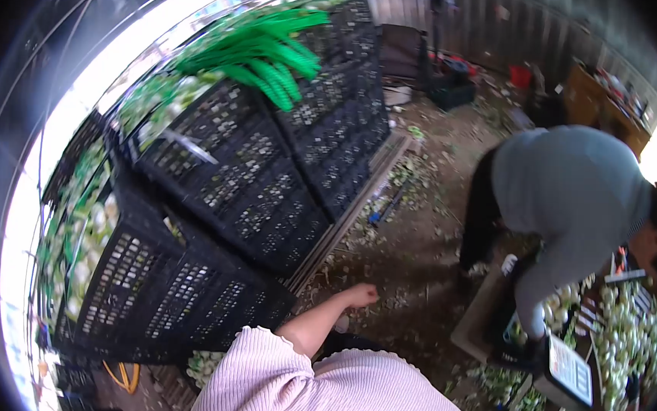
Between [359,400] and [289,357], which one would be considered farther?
[289,357]

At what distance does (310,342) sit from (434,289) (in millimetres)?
1226

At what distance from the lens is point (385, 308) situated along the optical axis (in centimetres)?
132.7

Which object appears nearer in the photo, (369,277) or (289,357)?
(289,357)

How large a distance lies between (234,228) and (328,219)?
692 millimetres

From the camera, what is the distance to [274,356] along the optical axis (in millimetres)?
201

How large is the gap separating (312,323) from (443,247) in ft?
4.421

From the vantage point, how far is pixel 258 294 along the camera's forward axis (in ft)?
3.367

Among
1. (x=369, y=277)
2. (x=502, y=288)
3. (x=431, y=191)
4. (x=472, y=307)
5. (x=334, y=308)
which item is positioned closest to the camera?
(x=334, y=308)

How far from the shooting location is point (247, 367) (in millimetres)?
165

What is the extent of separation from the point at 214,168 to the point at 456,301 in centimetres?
147.5

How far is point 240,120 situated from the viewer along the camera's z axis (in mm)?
738

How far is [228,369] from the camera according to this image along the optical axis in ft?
0.504

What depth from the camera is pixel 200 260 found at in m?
0.631

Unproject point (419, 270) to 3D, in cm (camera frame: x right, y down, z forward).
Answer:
(59.0, 41.8, 141.3)

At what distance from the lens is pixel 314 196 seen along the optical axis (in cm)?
130.0

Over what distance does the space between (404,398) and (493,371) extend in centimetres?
132.1

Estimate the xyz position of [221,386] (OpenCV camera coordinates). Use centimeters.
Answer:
(-8.6, 13.9, 13.0)

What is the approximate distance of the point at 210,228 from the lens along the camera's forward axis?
0.946 m

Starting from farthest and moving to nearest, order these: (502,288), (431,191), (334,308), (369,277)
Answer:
(431,191), (369,277), (502,288), (334,308)

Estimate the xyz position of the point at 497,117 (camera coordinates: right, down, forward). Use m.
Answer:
(1.832, -1.007, 1.976)

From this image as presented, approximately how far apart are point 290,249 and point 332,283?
1.333 ft
